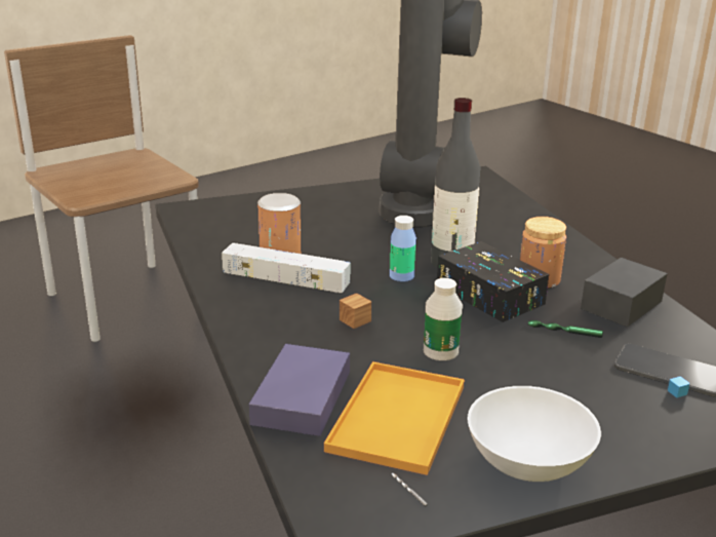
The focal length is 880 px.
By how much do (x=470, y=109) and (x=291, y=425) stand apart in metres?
0.632

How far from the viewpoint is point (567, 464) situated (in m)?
1.015

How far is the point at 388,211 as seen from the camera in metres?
1.752

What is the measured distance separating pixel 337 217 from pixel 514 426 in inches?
29.59

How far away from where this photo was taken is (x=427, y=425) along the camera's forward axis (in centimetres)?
116.4

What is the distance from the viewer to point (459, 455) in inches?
43.88

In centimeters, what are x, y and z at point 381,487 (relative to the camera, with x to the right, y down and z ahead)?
(2.8, 26.2, 105.9)

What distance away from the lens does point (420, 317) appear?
142.6 centimetres

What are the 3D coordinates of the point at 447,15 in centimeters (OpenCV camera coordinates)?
(16.5, -46.4, 163.1)

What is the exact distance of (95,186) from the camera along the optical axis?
9.218ft

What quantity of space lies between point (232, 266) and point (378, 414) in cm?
48.0

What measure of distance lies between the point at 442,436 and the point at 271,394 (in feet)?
0.759

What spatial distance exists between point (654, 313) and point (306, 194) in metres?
0.781

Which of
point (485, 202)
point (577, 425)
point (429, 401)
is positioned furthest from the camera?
point (485, 202)

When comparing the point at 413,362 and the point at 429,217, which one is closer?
the point at 413,362

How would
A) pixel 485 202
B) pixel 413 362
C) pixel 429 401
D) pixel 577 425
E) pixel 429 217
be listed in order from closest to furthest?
1. pixel 577 425
2. pixel 429 401
3. pixel 413 362
4. pixel 429 217
5. pixel 485 202

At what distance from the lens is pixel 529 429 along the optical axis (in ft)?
3.758

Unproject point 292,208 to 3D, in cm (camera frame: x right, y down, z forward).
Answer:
(-11.4, -10.4, 155.1)

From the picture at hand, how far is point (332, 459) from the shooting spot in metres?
1.104

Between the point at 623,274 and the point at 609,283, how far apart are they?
46 mm

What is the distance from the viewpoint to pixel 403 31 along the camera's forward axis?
1620 mm

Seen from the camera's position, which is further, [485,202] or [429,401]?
[485,202]
